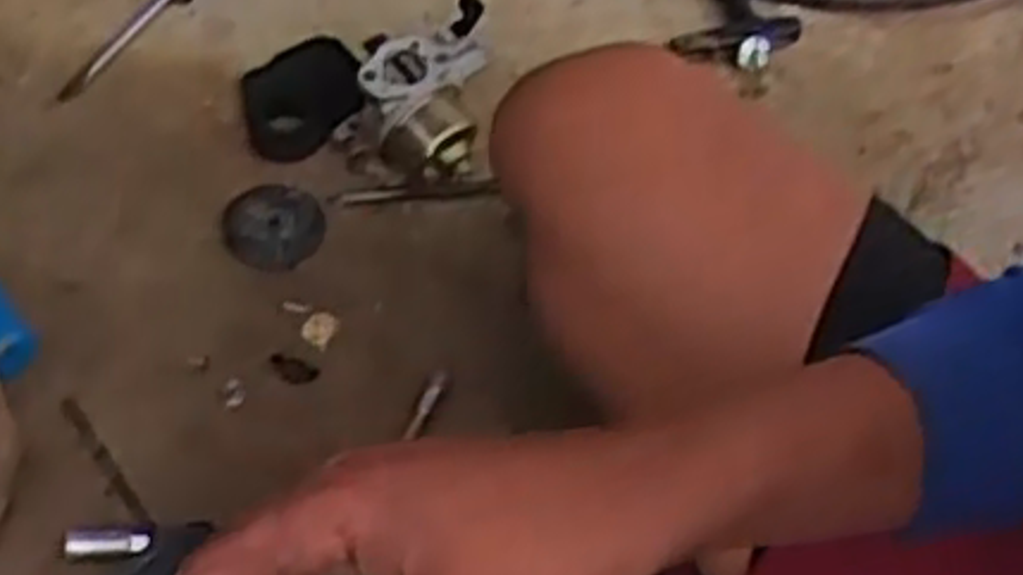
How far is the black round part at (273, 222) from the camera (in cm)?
78.2
